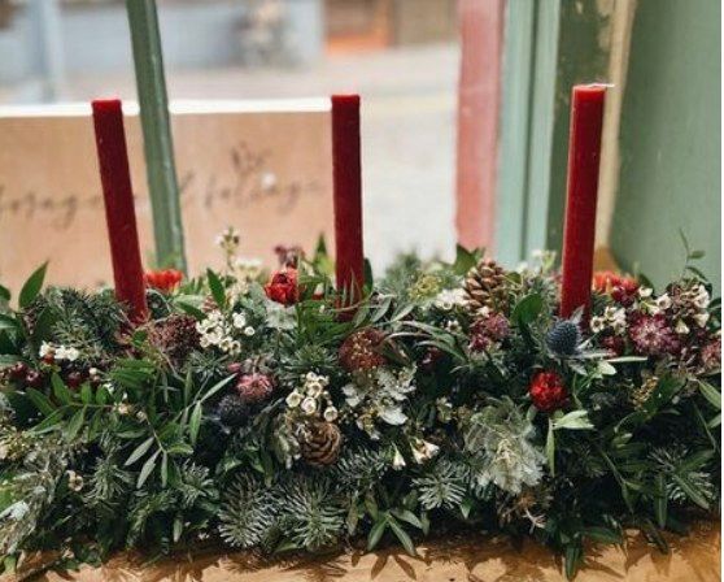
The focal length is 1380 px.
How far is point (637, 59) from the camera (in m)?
1.391
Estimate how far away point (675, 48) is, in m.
1.312
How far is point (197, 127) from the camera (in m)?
1.602
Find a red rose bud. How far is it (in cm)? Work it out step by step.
Position in the image: (615, 286)
Edge pixels: (593, 276), (635, 295)
Apparent size = √((635 − 593)² + (295 − 276)²) = 46 px
True size ≈ 4.1 cm
Distance = focal length × true size / apparent size = 1380 × 4.1 / 46 = 123.0 cm
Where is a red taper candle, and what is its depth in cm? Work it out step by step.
Position in the image: (581, 196)
Edge pixels: (568, 316), (589, 85)
Apparent size = √((589 − 568)² + (316 − 85)²) = 232 px
True size ≈ 19.0 cm
Distance = focal length × true size / apparent size = 1380 × 19.0 / 232 = 113.0 cm
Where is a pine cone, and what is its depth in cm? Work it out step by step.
Position in the image: (487, 286)
Edge pixels: (483, 259), (491, 308)
Apparent size = √((491 − 483)² + (308 − 259)²) = 50 px
True size ≈ 4.3 cm
Distance = focal length × true size / apparent size = 1380 × 4.3 / 50 = 118.7 cm
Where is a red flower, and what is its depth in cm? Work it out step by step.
Position in the image: (653, 335)
Edge pixels: (631, 324), (680, 348)
Apparent size = √((680 − 631)² + (348 − 324)²) = 55 px
True size ≈ 4.6 cm
Distance = focal length × true size / apparent size = 1380 × 4.6 / 55 = 115.4 cm
